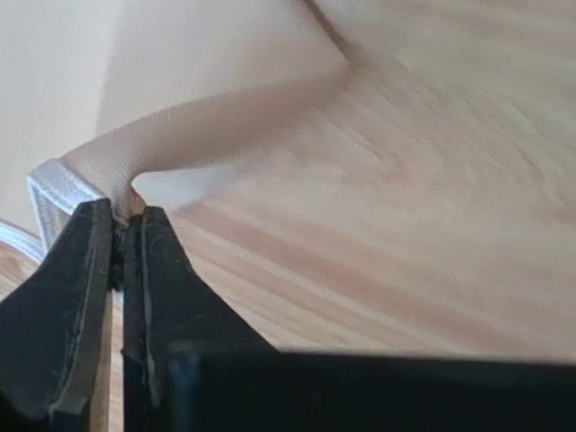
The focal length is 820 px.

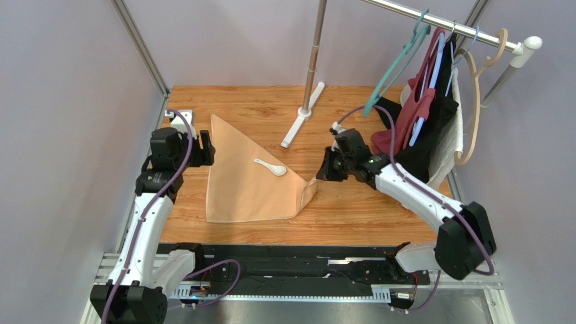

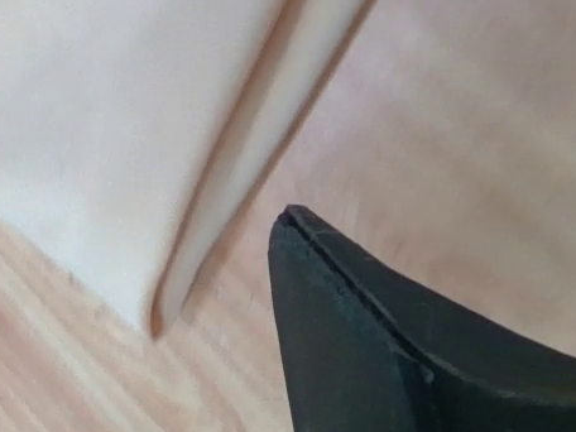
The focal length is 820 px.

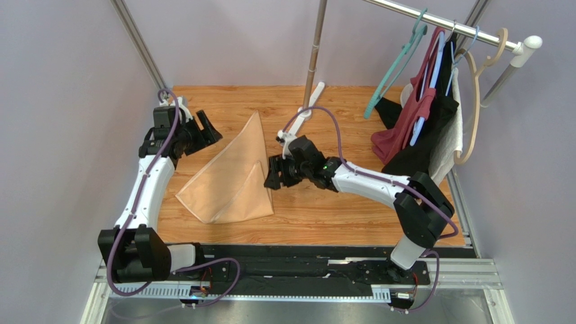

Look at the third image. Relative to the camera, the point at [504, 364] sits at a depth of 0.083m.
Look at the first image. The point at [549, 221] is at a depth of 0.249m.
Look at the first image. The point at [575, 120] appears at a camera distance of 0.237m.
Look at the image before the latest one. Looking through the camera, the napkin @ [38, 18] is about 0.263m away.
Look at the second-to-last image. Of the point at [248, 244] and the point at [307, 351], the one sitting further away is the point at [248, 244].
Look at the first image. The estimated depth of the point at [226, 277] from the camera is 0.287m.
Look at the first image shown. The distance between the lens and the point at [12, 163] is 0.296m.
